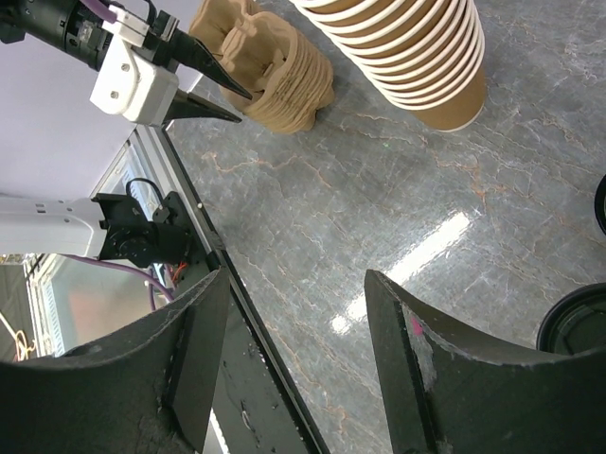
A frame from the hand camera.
(1) Of point (327, 353) and point (159, 196), which one is farther from the camera?
Solution: My answer is point (159, 196).
(2) I need to know which is nearer the camera, point (321, 189) or point (424, 118).
Solution: Looks like point (424, 118).
(3) Kindly provide the distance between point (424, 118) and point (129, 61). I need it in cm.
Solution: Just about 25.2 centimeters.
(4) Checking: how far is point (129, 61) from my camera right now, in cm?
Solution: Point (129, 61) sits about 24.4 centimeters away.
(5) Which is closer to the camera if you compare point (182, 95) and point (582, 326)?
Solution: Point (582, 326) sits closer.
(6) distance point (182, 95) and point (321, 189)
I need it in cm.
Solution: Straight line: 19.8 centimeters.
